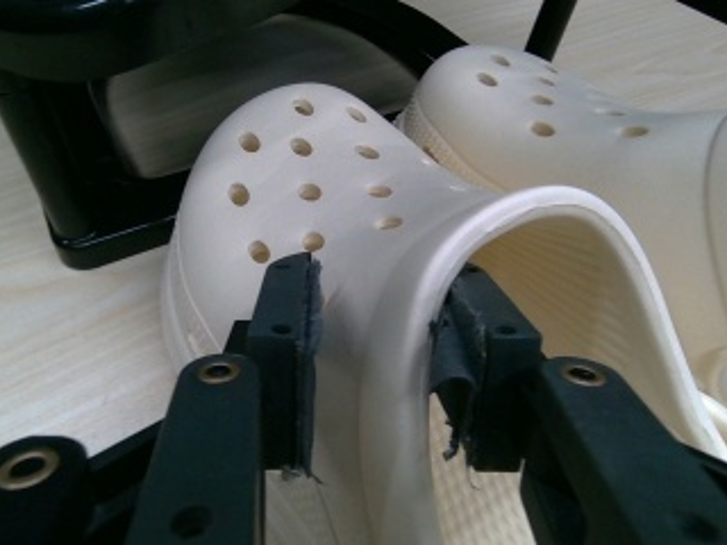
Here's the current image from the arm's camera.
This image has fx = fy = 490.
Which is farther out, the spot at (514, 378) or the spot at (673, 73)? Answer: The spot at (673, 73).
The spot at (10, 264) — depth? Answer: 196 mm.
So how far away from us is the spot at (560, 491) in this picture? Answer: 68 mm.
